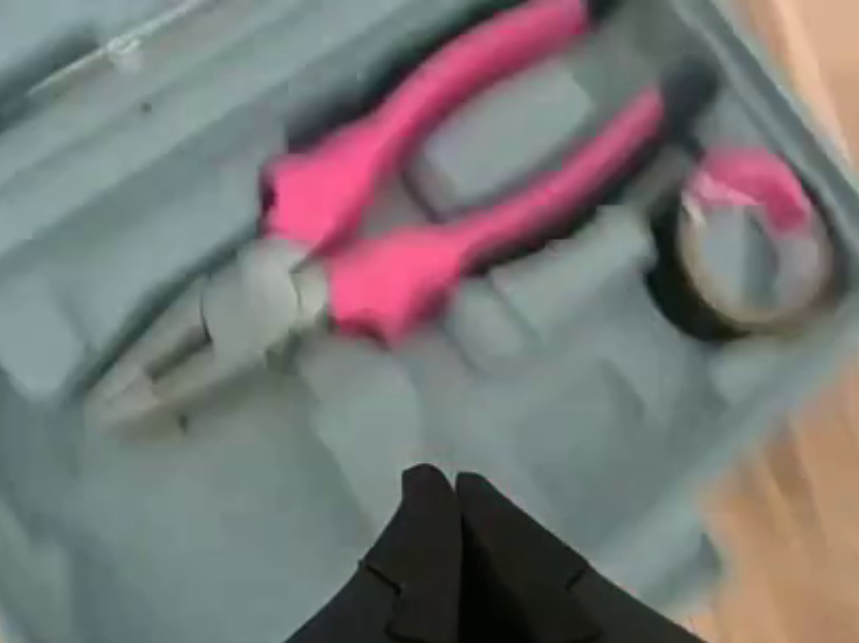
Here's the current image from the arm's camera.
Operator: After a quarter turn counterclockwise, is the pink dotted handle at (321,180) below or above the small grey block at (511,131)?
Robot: below
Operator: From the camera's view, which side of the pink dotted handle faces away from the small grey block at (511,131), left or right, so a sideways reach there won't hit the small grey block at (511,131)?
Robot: left
